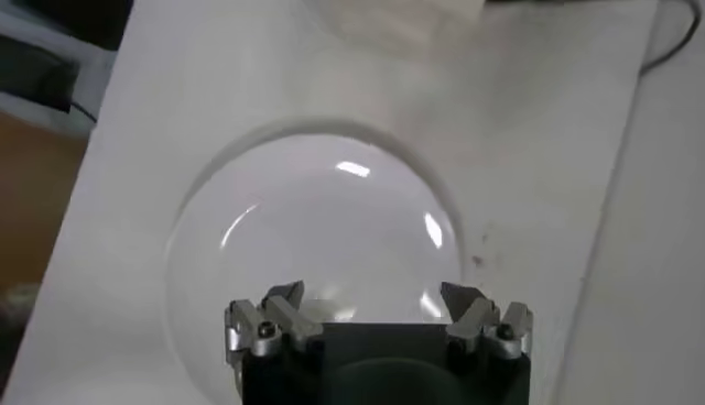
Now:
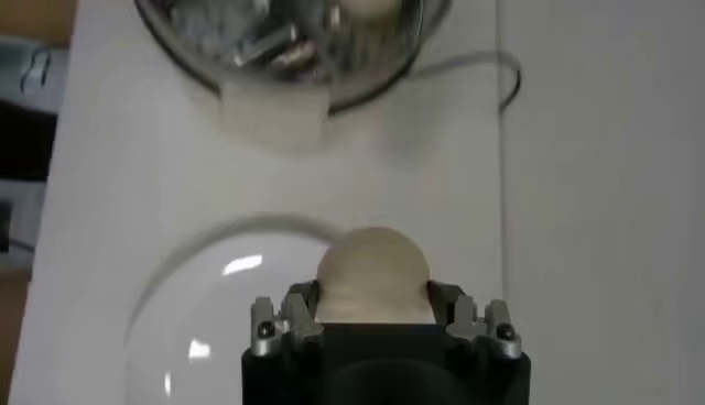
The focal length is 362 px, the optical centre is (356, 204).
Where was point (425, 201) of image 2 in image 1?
[525, 157]
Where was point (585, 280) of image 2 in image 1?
[676, 293]
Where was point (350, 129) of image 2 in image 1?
[465, 51]
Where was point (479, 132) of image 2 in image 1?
[609, 94]
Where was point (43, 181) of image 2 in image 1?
[115, 49]
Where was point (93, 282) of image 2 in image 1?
[155, 147]
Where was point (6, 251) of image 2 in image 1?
[66, 111]
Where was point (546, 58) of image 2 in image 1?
out of view
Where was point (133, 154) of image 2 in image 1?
[222, 18]
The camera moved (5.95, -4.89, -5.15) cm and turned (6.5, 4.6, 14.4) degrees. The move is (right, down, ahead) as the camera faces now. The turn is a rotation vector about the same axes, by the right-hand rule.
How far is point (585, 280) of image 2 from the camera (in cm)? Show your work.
Same point in image 1: (676, 293)
Lens distortion: small
Corrected for the turn = (676, 293) rotated by (-6.5, -4.6, -14.4) degrees = (650, 254)
Shift in x = 650 - 585 = 65 px
Pixels from centre = 650 - 356 = 294 px
Depth = (focal length * move right - pixels from centre * move ahead) / shift = (362 * 5.95 - 294 * (-5.15)) / 65 = (2153.9 - (-1514.1)) / 65 = 3668 / 65 = 56.4 cm
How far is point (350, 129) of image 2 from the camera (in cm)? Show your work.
Same point in image 1: (465, 51)
Lens distortion: small
Corrected for the turn = (465, 51) rotated by (-6.5, -4.6, -14.4) degrees = (397, 82)
Shift in x = 397 - 350 = 47 px
Pixels from centre = 397 - 356 = 41 px
Depth = (focal length * move right - pixels from centre * move ahead) / shift = (362 * 5.95 - 41 * (-5.15)) / 47 = (2153.9 - (-211.15)) / 47 = 2365.05 / 47 = 50.3 cm
